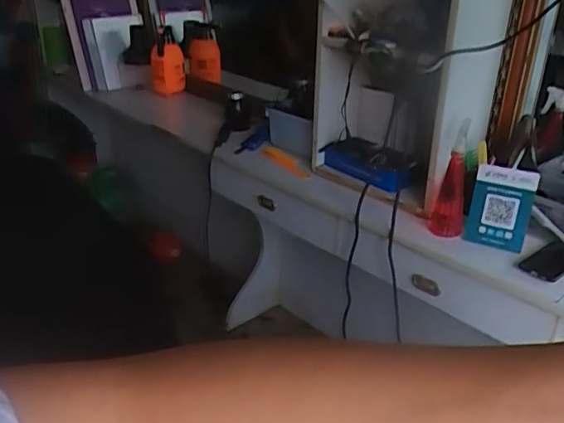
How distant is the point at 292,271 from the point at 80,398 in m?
1.584

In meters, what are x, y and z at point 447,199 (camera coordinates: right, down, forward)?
(0.363, -0.026, 1.205)

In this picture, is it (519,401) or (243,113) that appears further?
(243,113)

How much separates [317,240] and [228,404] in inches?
54.28

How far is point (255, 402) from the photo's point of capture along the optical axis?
227mm

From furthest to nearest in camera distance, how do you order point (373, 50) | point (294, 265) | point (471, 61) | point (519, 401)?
point (294, 265) → point (373, 50) → point (471, 61) → point (519, 401)

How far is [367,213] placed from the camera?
126.1 cm

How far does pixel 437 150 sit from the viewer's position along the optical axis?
3.995 feet

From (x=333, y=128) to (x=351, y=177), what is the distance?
0.156m

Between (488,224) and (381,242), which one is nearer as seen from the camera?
(488,224)

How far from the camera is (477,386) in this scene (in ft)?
0.688

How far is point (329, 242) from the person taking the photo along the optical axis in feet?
5.130

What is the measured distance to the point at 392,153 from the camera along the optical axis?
52.93 inches

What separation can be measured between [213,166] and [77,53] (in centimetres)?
76.7

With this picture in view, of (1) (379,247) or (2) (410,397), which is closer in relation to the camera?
(2) (410,397)

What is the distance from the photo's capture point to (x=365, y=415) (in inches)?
8.47

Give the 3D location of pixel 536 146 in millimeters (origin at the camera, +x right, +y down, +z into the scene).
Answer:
(643, -165, 1388)

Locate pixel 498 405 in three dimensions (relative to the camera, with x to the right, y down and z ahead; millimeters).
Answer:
(80, 72, 202)

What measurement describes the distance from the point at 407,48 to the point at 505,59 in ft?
0.745

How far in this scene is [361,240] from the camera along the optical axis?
131.8cm

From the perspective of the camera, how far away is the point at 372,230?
1.286 metres

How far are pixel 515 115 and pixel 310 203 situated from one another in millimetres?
569

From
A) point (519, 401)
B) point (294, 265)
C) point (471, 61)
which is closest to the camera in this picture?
point (519, 401)
